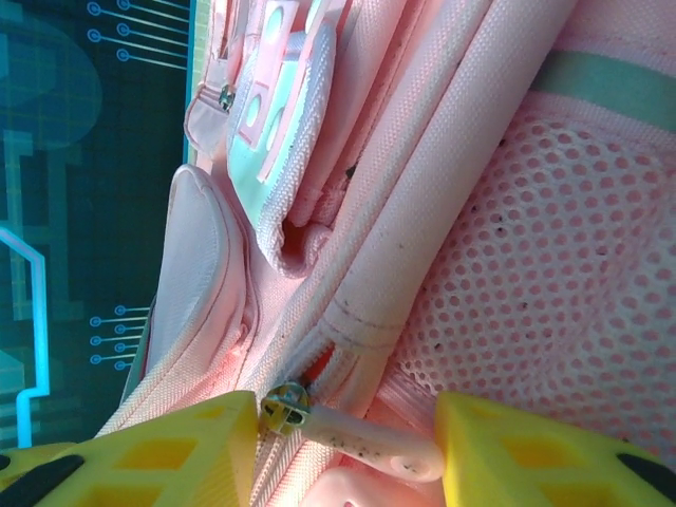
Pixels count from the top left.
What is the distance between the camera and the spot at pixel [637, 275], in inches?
2.8in.
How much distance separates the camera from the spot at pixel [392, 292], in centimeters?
8.4cm.
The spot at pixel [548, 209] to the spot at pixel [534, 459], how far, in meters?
0.045m.
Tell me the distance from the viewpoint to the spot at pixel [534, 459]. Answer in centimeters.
6.9cm.
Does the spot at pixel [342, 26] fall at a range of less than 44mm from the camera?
No.
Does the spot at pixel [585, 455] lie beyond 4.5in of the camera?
No.
